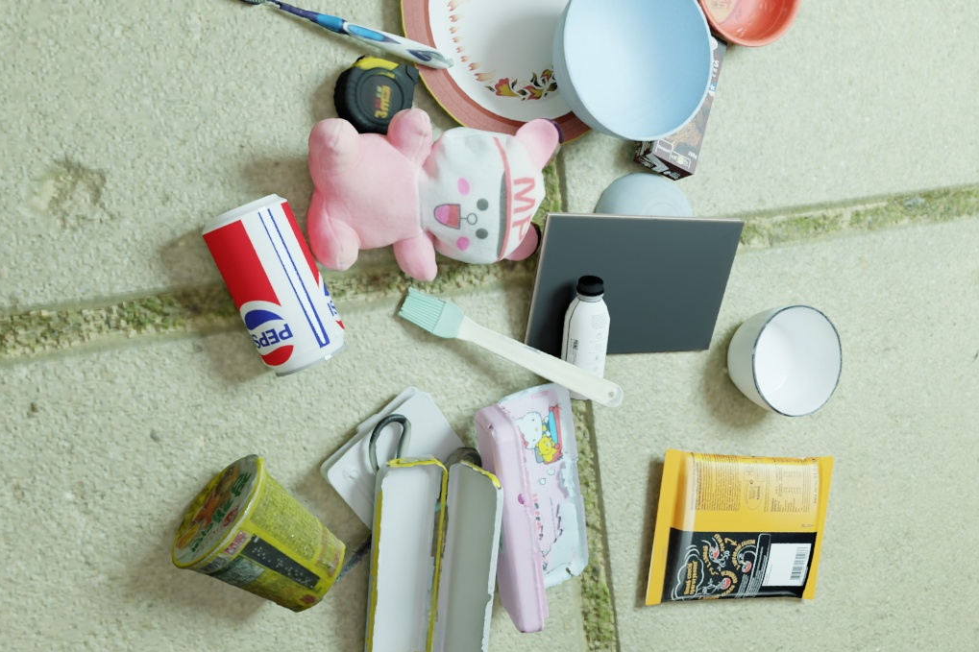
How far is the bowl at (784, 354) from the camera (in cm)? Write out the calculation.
Edge pixels: (727, 361), (841, 361)
Physical size parallel to the image plane ≈ 11.8 cm
Apparent size = 841 - 727 = 114 px
Focal length ≈ 880 px
Distance = focal length · physical size / apparent size = 880 · 11.8 / 114 = 91.1 cm
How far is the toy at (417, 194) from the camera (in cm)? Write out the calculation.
Edge pixels: (307, 146), (559, 146)
Physical size parallel to the image plane ≈ 21.1 cm
Apparent size = 559 - 307 = 252 px
Distance = focal length · physical size / apparent size = 880 · 21.1 / 252 = 73.7 cm
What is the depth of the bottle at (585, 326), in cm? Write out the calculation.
Edge pixels: (591, 275), (582, 369)
Physical size parallel to the image plane ≈ 8.7 cm
Apparent size = √((591 - 582)² + (369 - 275)²) = 94 px
Distance = focal length · physical size / apparent size = 880 · 8.7 / 94 = 81.4 cm
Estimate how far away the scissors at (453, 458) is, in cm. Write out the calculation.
Edge pixels: (336, 580), (480, 458)
Physical size parallel to the image plane ≈ 16.3 cm
Apparent size = √((480 - 336)² + (580 - 458)²) = 189 px
Distance = focal length · physical size / apparent size = 880 · 16.3 / 189 = 75.9 cm
